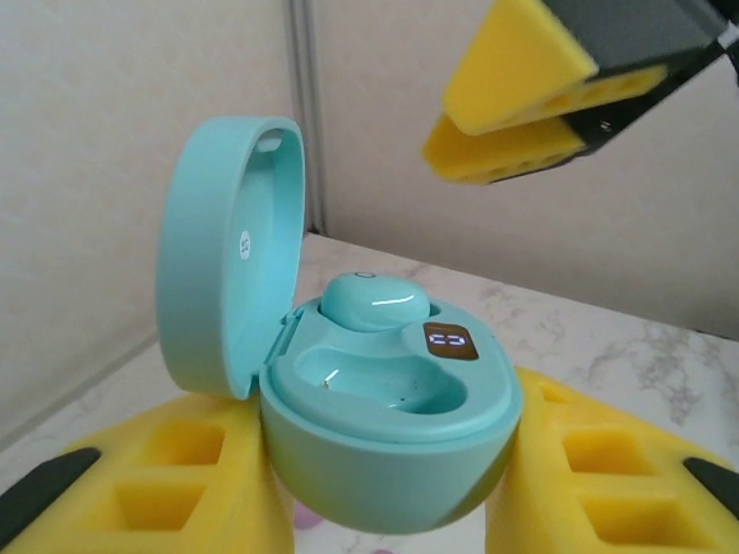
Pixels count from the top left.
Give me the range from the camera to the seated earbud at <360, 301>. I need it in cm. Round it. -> Maybe 9 cm.
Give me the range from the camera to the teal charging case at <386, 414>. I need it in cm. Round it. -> Maybe 6 cm.
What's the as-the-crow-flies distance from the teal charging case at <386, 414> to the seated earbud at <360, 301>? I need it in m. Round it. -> Straight line: 0.03 m.
